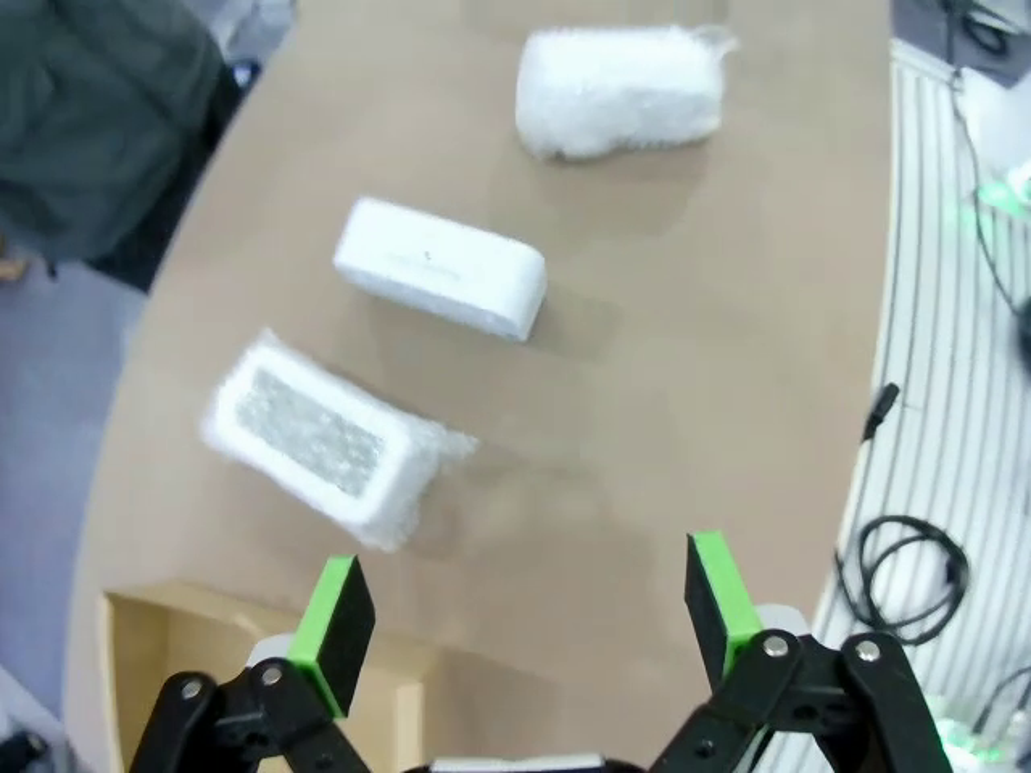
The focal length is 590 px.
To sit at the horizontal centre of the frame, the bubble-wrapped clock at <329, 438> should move right.
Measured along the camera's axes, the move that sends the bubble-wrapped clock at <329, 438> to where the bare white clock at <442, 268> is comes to 7.3 centimeters to the right, 10.6 centimeters up and 0.5 centimeters back.
